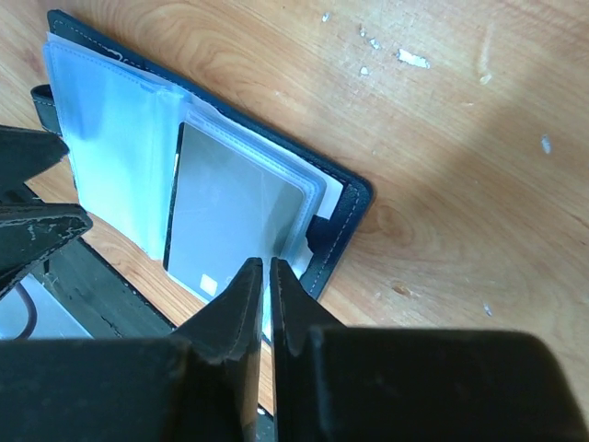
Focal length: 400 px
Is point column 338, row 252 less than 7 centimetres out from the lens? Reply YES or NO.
NO.
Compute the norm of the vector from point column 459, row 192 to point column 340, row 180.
Just about 35 millimetres.
